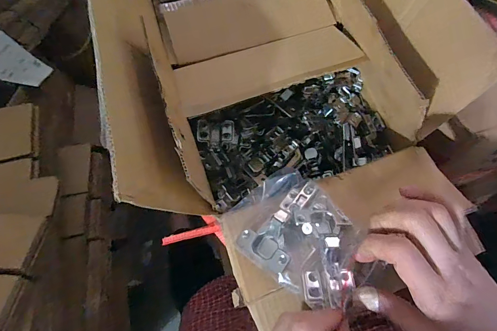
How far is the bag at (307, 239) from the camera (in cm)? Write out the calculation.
Edge pixels: (237, 204), (350, 303)
Actual span ≈ 15.5 cm
Span in the image = √((350 - 237)² + (303 - 204)²) = 150 px
Focal length ≈ 310 px
Distance = focal length × actual span / span in the image = 310 × 15.5 / 150 = 32.0 cm
